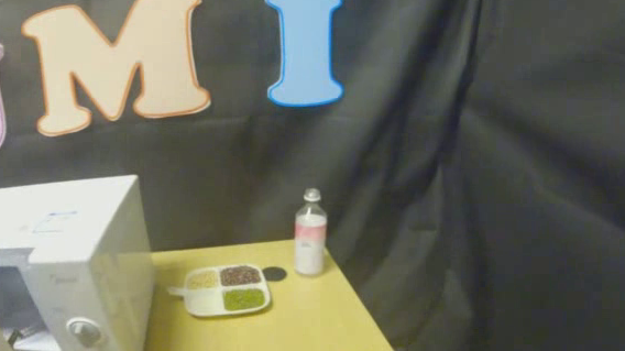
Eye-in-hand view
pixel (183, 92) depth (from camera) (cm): 64.9
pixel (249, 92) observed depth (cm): 69.4
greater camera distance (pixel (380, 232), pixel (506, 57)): pixel (380, 232)
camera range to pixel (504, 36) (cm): 66.9
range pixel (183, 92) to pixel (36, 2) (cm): 42.4
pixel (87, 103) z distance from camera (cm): 59.0
